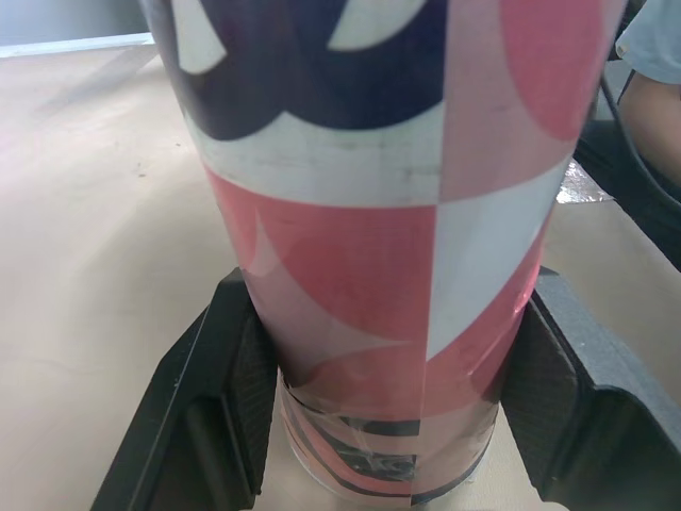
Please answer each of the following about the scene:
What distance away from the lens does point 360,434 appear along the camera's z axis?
7.1 cm

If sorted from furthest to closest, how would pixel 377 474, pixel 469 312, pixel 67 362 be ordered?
pixel 67 362 > pixel 377 474 > pixel 469 312

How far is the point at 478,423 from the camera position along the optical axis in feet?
0.249

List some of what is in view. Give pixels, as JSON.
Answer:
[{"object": "tube", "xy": [394, 213]}]

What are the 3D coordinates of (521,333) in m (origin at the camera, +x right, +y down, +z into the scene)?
(0.030, 0.013, 0.069)

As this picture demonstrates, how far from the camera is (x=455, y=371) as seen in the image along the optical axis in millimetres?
62

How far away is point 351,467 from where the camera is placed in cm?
7.9

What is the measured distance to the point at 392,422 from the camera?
0.067m

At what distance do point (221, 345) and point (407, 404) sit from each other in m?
0.030

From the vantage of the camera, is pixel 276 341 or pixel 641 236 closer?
pixel 276 341

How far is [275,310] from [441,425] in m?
0.034

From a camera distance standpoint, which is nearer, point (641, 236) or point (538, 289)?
point (538, 289)

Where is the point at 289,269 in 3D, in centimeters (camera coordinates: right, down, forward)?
(-0.7, 0.2, 5.6)

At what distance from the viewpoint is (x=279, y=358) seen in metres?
0.074

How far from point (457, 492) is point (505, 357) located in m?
0.036

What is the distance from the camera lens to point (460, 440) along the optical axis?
75 millimetres

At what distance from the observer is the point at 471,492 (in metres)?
0.084
